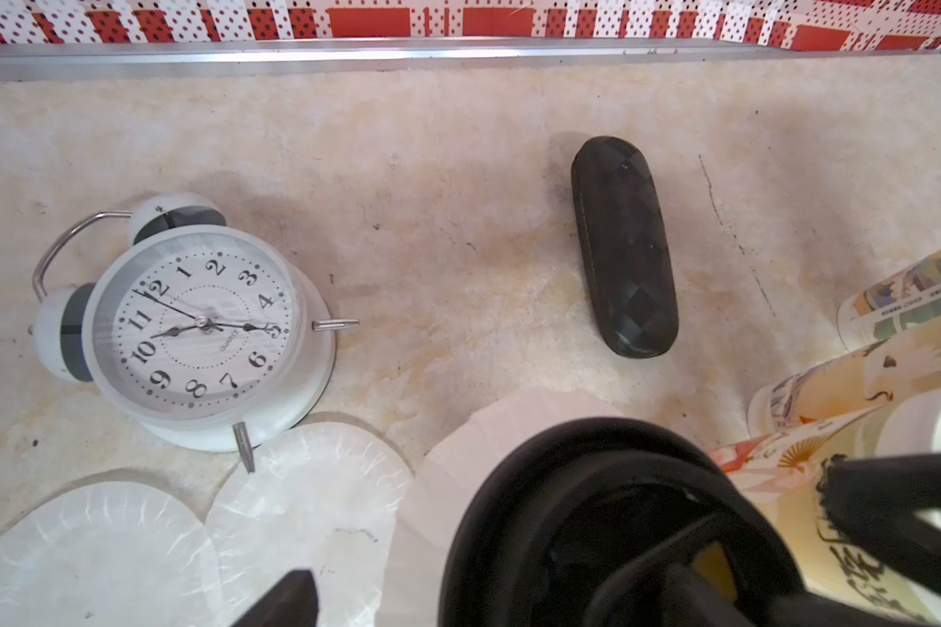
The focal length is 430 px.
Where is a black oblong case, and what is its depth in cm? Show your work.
Position in the image: (623, 249)
Edge pixels: (604, 136), (643, 358)
Apparent size = √((643 − 604)² + (358 − 136)²) = 225 px
Actual size ≈ 16.0 cm
Distance from the camera = focal length × actual size ÷ apparent size = 430 × 16.0 ÷ 225 = 30.6 cm
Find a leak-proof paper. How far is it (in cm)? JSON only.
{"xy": [484, 448], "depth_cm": 10.5}
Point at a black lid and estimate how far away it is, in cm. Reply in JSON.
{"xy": [504, 514], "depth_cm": 9.7}
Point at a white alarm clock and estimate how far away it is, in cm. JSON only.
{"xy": [197, 329], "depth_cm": 22.7}
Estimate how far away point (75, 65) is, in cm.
30.8
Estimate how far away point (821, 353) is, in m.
0.34
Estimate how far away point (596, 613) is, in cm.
8.7
